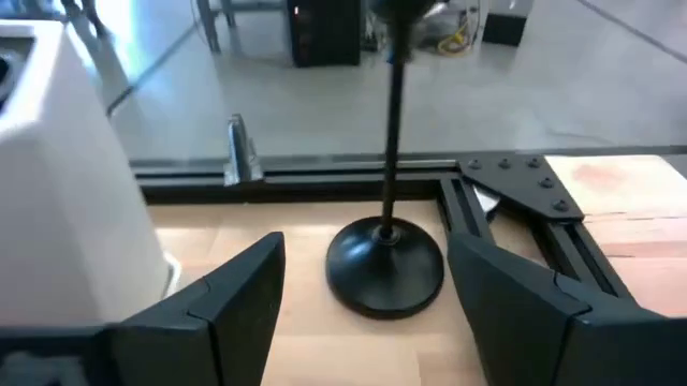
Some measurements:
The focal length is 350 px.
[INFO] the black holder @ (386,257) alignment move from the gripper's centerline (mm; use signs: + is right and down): 14, 45
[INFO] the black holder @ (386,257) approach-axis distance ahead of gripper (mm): 69
